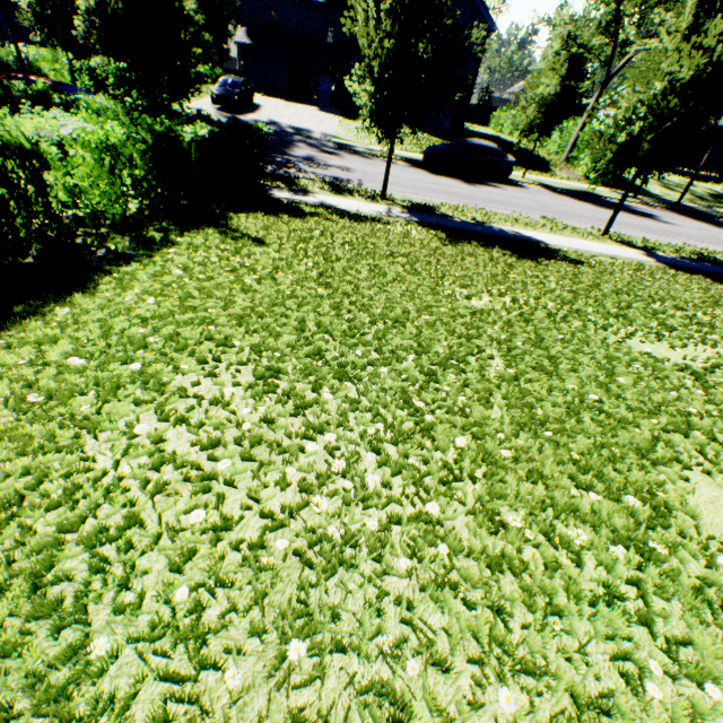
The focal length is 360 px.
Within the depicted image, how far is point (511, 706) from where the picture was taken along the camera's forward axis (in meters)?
1.41

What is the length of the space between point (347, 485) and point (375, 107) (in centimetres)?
1211

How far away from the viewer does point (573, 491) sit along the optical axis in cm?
238

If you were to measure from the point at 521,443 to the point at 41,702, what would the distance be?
2.83m

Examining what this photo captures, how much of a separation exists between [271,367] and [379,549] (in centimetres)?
179

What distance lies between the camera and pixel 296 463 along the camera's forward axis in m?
2.31

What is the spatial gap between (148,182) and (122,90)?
24.7 meters

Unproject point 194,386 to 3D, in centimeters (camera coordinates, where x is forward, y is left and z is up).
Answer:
(284, 131, -20)

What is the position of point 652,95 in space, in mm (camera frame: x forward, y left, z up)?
(10477, -8430, 7710)

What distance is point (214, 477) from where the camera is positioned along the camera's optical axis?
2119mm

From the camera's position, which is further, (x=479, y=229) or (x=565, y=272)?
(x=479, y=229)

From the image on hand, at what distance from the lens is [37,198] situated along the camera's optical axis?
16.1 feet

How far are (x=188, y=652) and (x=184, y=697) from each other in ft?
0.43

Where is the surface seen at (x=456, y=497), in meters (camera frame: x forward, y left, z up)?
(2.24, -0.59, -0.84)

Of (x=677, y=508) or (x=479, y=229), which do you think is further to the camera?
(x=479, y=229)

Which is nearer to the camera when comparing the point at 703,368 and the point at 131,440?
the point at 131,440

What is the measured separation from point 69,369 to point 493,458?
3.17 meters

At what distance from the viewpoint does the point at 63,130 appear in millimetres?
4570

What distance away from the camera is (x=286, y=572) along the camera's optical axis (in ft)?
5.72

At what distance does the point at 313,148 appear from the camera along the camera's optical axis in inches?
765

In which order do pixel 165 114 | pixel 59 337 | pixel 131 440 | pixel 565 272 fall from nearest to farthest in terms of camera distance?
pixel 131 440
pixel 59 337
pixel 565 272
pixel 165 114

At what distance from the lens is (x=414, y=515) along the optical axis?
6.74 feet

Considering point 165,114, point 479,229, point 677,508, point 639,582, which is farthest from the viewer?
point 479,229
